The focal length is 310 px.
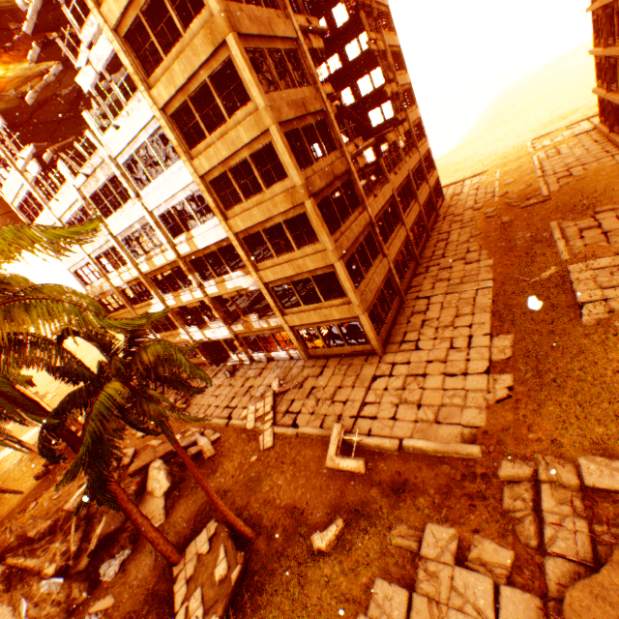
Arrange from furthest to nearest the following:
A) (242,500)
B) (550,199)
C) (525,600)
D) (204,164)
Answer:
(550,199)
(204,164)
(242,500)
(525,600)

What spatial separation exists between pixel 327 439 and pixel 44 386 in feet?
171

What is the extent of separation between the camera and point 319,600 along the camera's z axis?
8.01 meters

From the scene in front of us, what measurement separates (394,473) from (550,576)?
4.89 meters

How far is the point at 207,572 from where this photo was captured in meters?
10.1

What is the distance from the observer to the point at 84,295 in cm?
924

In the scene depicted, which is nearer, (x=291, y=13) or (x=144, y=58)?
(x=291, y=13)

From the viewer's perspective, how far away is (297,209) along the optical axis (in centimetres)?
1354

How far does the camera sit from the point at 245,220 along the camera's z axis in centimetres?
1500

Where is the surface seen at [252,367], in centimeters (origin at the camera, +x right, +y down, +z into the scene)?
(-398, 405, 2178)

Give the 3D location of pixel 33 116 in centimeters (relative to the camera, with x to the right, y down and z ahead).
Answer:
(-1903, -1330, 2133)

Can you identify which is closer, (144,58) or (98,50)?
(98,50)

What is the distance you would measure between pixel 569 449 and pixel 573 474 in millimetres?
779

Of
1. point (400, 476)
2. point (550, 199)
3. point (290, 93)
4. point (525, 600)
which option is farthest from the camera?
point (550, 199)

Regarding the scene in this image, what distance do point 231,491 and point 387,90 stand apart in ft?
91.9

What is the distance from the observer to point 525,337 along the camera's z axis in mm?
12758

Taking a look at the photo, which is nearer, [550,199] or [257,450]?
[257,450]

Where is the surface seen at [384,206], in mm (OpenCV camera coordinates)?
(4779, -6568, 19734)

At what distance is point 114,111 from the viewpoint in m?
19.1

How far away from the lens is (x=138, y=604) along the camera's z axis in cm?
1077

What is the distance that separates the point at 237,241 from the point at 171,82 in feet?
22.6

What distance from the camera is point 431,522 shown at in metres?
8.51

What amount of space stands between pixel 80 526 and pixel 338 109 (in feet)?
89.8
